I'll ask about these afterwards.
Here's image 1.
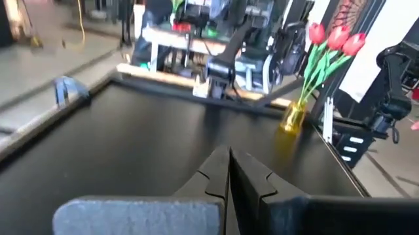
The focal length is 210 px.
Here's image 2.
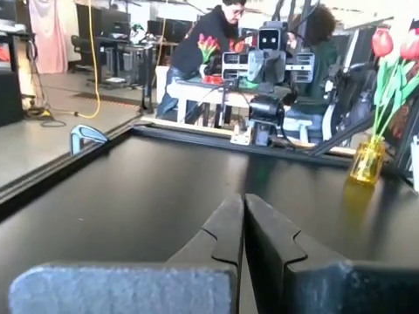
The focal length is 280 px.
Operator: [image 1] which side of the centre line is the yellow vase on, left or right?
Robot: right
